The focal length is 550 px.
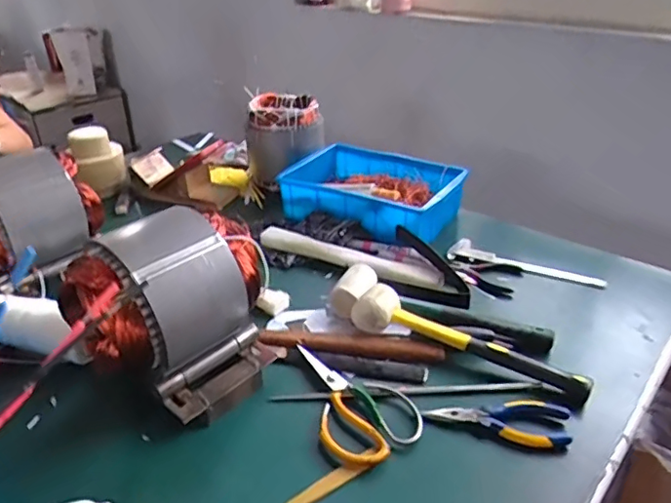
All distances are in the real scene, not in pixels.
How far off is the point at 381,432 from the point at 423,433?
0.145 feet

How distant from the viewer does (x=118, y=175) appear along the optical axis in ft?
3.71

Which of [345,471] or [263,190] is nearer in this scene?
[345,471]

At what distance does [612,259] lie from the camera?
89.2cm

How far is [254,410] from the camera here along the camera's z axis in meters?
0.61

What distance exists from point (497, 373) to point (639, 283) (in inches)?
12.39

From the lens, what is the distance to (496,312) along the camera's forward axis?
0.80 m

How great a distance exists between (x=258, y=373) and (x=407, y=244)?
36.7 cm

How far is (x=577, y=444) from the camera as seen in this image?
575 millimetres

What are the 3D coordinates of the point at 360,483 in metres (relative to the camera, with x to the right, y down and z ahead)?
(0.024, 0.222, 0.530)

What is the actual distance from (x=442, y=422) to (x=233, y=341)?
0.823ft

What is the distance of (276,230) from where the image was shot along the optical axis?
916 millimetres

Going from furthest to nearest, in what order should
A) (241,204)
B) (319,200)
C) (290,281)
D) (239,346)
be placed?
1. (241,204)
2. (319,200)
3. (290,281)
4. (239,346)

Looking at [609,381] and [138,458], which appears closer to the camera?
[138,458]

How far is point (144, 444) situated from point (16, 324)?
0.23 metres

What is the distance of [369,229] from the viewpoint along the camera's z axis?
3.064 feet

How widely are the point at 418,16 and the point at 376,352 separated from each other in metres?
1.19

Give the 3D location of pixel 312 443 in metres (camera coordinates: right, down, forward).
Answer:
(-0.023, 0.195, 0.564)

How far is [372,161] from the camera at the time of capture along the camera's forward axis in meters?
1.12

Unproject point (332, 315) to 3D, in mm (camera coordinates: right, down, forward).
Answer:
(-5, 88, 763)

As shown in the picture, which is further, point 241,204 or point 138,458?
point 241,204

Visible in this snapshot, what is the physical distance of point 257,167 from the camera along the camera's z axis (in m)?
1.16

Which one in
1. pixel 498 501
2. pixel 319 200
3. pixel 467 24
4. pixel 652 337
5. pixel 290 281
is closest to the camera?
pixel 498 501
